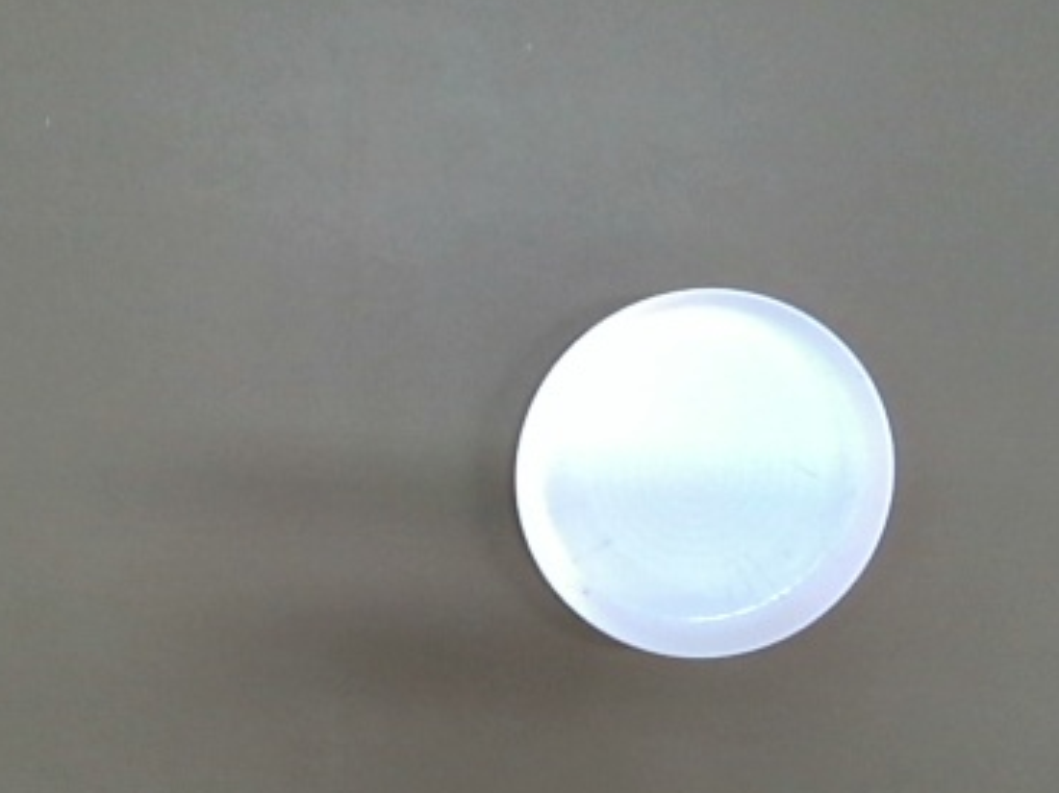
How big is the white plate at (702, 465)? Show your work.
Real size ≈ 18.5 cm
Edges: (517, 472), (893, 472)
Apparent size = 893 - 517 = 376 px
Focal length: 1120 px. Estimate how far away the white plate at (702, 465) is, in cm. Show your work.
Distance from the camera = focal length · real size / apparent size = 1120 · 18.5 / 376 = 55.1 cm
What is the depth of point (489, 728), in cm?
59.2
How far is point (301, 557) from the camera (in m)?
0.582
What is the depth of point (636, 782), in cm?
59.4
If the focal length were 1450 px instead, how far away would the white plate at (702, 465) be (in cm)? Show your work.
Distance from the camera = focal length · real size / apparent size = 1450 · 18.5 / 376 = 71.3 cm
